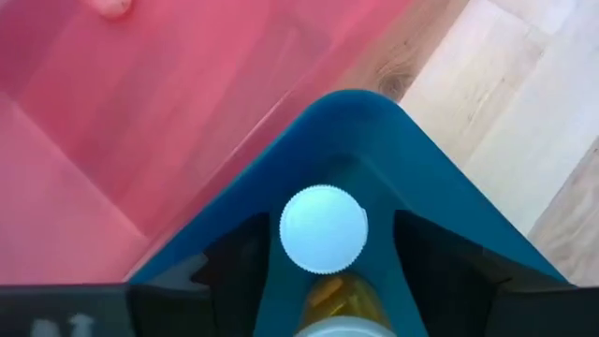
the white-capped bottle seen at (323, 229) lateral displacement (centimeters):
left by 0.4
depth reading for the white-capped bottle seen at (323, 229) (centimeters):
8.7
